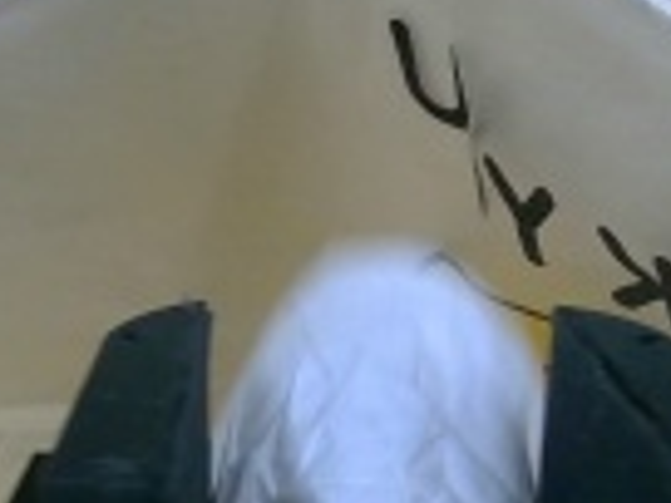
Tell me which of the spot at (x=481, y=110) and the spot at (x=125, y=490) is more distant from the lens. The spot at (x=481, y=110).
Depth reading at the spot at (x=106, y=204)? 16cm.
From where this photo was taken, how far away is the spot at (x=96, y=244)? 17cm.
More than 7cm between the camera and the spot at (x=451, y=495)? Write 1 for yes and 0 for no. 1
